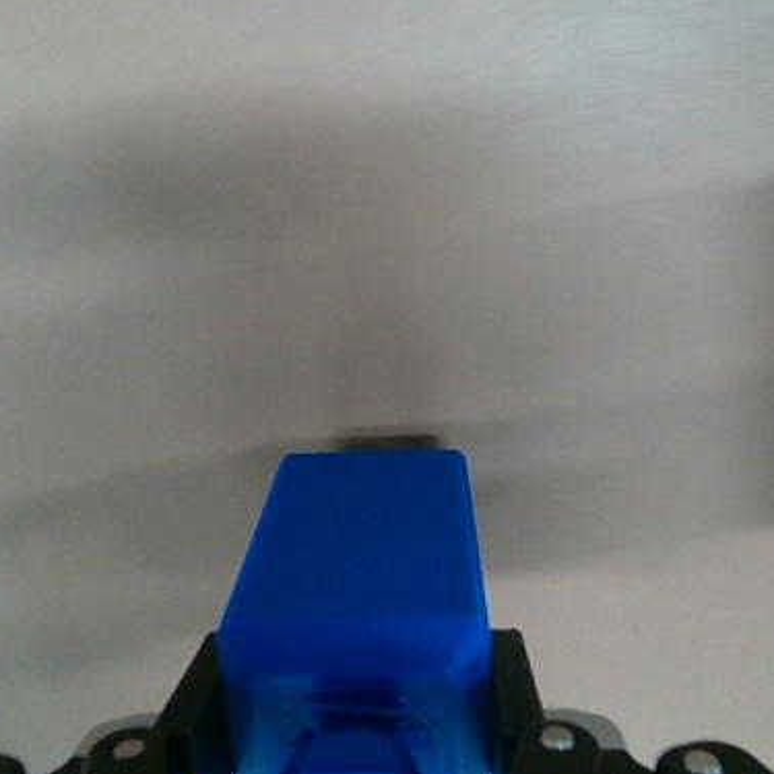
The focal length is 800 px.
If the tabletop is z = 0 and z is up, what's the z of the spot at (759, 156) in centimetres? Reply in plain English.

Its height is 0.0 centimetres.

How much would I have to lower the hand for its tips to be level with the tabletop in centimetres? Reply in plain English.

The drop is 6.3 centimetres.

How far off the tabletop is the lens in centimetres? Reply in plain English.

The camera is at 19.6 centimetres.

